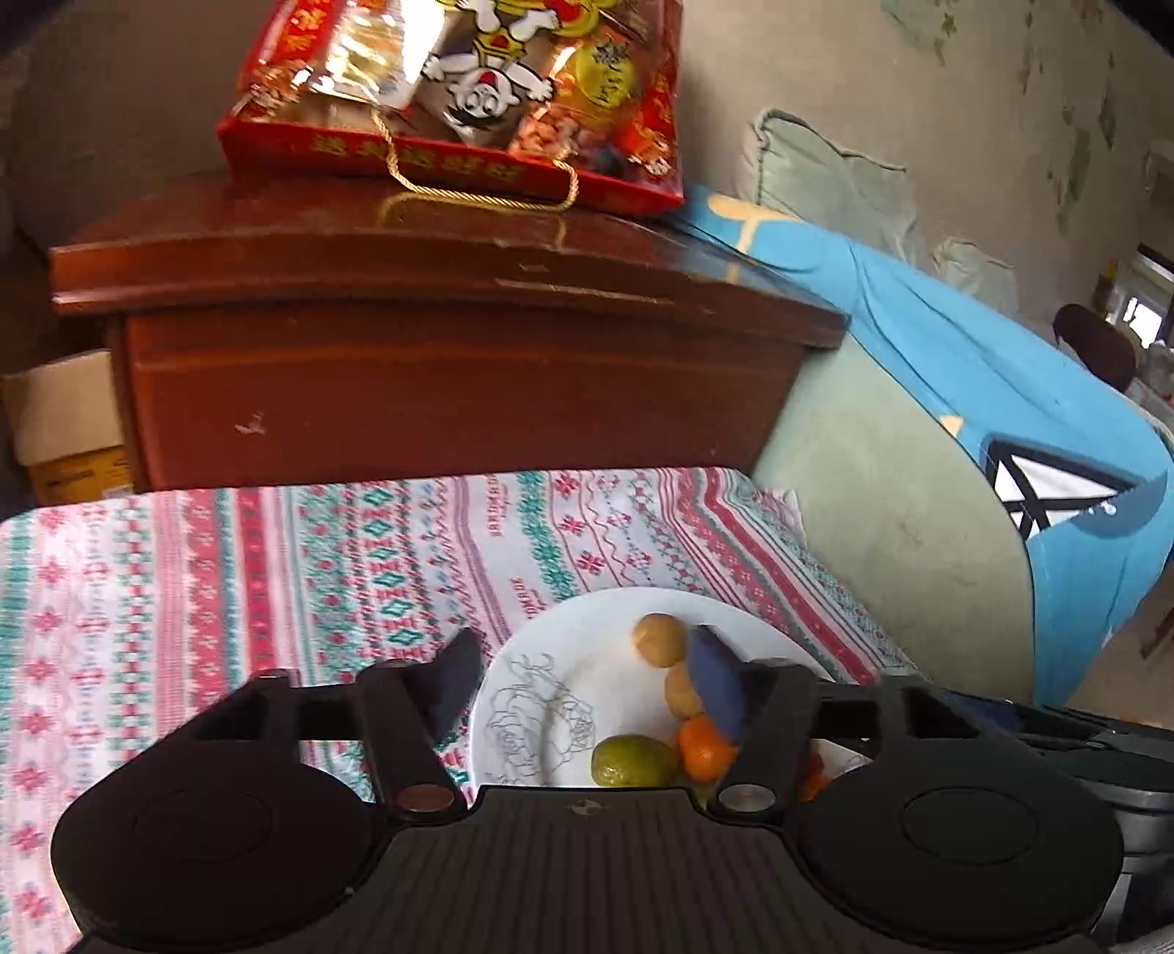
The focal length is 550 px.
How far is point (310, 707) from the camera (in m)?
0.081
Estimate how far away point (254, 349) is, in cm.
20.5
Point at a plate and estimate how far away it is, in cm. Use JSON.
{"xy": [569, 684], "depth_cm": 24.7}
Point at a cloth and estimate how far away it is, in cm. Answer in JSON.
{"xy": [136, 607], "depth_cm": 19.8}
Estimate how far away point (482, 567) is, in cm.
29.3
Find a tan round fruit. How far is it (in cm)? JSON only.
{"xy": [658, 637], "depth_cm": 25.9}
